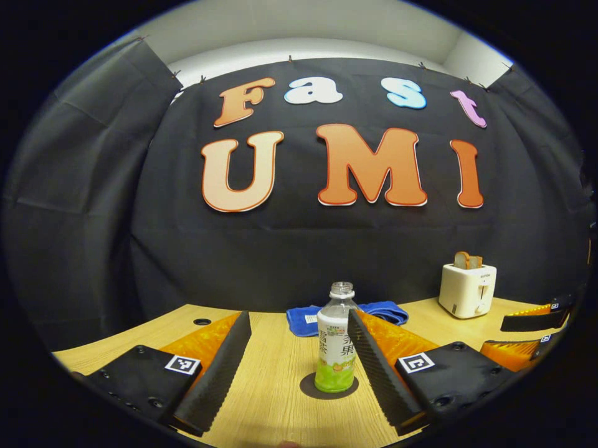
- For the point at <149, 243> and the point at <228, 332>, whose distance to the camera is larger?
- The point at <149, 243>.
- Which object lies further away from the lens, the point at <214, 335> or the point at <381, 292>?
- The point at <381, 292>.
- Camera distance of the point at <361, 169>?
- Approx. 54.2 cm.
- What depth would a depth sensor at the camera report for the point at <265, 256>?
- Approx. 55.9 cm.
